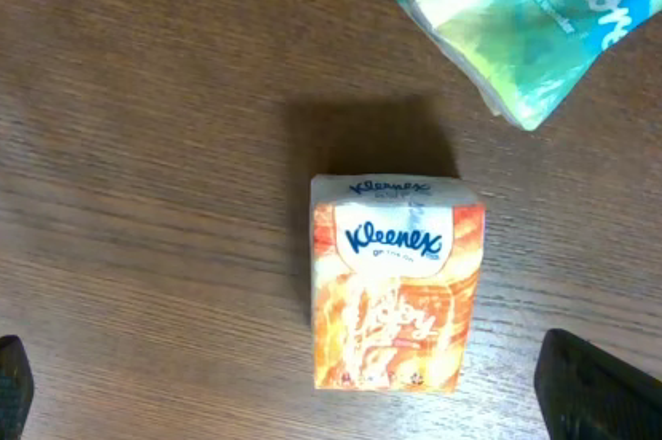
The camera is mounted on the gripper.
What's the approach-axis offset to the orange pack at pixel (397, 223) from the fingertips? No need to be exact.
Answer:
6 cm.
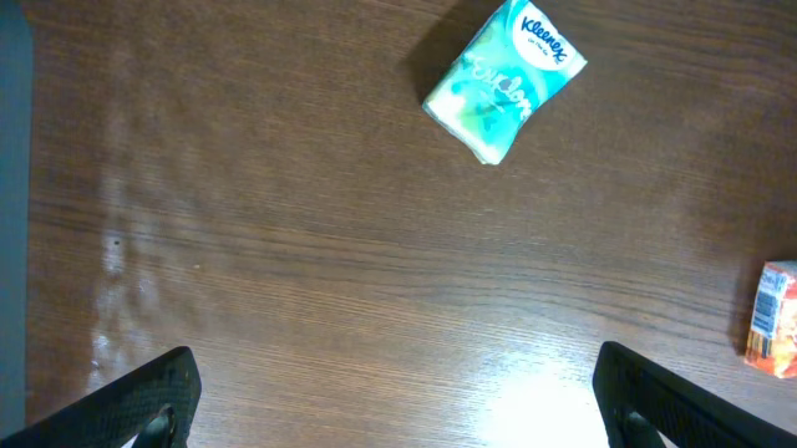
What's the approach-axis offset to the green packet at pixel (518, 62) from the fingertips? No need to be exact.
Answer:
15 cm.
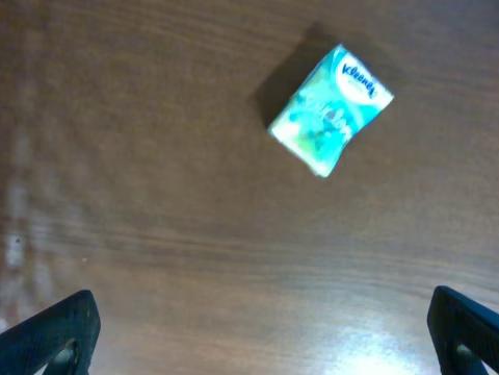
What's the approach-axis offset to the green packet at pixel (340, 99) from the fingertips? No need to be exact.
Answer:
16 cm.
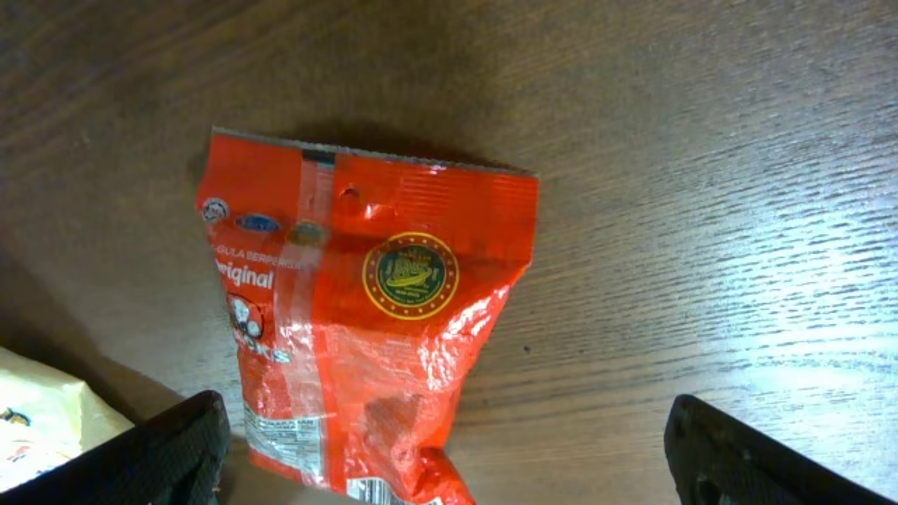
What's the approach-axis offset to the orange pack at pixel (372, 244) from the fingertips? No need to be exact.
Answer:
6 cm.
